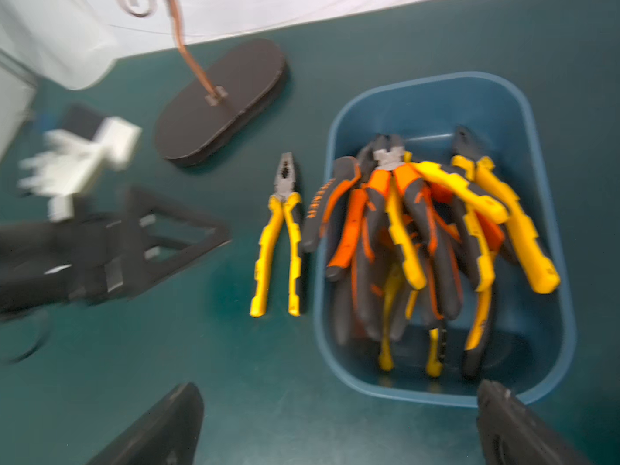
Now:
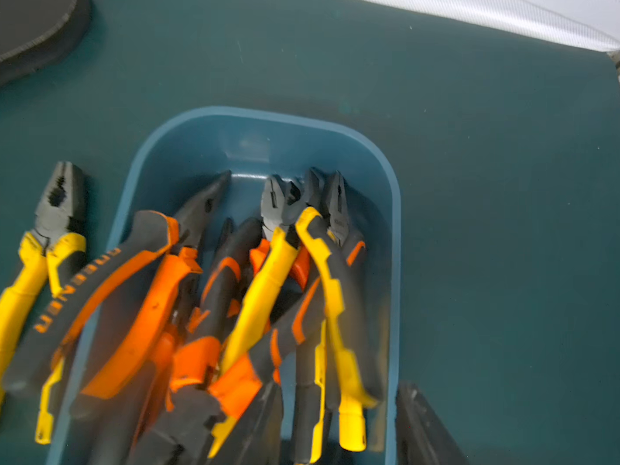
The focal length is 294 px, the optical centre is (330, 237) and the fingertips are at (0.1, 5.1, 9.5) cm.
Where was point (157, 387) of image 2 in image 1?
[364, 266]
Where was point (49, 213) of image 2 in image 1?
[281, 182]
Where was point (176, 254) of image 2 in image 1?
[358, 188]
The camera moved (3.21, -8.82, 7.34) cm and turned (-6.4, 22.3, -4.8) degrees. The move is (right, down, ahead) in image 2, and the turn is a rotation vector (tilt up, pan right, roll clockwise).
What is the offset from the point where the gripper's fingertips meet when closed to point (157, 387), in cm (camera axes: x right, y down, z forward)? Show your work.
In image 1: (364, 266)
Lens distortion: small
Corrected for the turn = (364, 266) rotated by (6.4, -22.3, 4.8) degrees = (246, 231)
Shift in y = 231 - 387 = -156 px
Pixels from centre = 231 - 237 = -6 px
Depth = (focal length * move down - pixels from centre * move ahead) / shift = (294 * (-8.82) - (-6) * 7.34) / (-156) = (-2593.08 - (-44.04)) / (-156) = -2549.04 / (-156) = 16.3 cm
Right of the camera ≈ -9.6 cm
Down from the camera ≈ 7.8 cm
Offset = (right, down, depth) - fingertips = (-9.6, 7.8, 16.3) - (0.1, 5.1, 9.5) = (-9.7, 2.7, 6.8) cm
Between the fingers? no
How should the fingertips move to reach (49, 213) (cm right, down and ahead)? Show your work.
In image 1: (281, 182)
Lens distortion: small
Corrected for the turn = (281, 182) rotated by (6.4, -22.3, 4.8) degrees = (152, 125)
Shift in x = 152 - 49 = 103 px
Pixels from centre = 152 - 330 = -178 px
Depth = (focal length * move right - pixels from centre * move ahead) / shift = (294 * 3.21 - (-178) * 7.34) / 103 = (943.74 - (-1306.52)) / 103 = 2250.26 / 103 = 21.8 cm
Right of the camera ≈ -21.0 cm
Down from the camera ≈ -1.7 cm
Offset = (right, down, depth) - fingertips = (-21.0, -1.7, 21.8) - (0.1, 5.1, 9.5) = (-21.1, -6.8, 12.3) cm
Between the fingers? no
